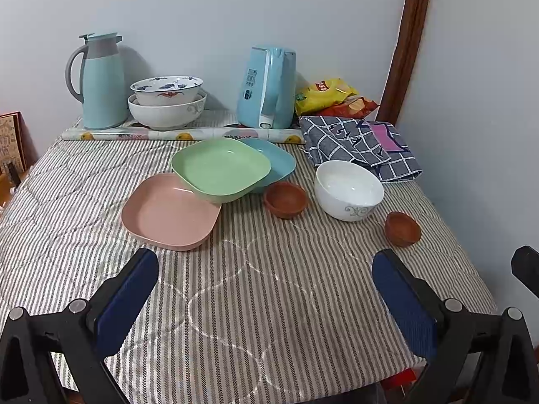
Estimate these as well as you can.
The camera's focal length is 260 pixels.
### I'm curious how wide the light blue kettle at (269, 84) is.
approximately 5.0 in

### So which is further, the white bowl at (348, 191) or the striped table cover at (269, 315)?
the white bowl

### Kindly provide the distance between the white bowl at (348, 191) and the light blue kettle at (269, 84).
approximately 10.3 in

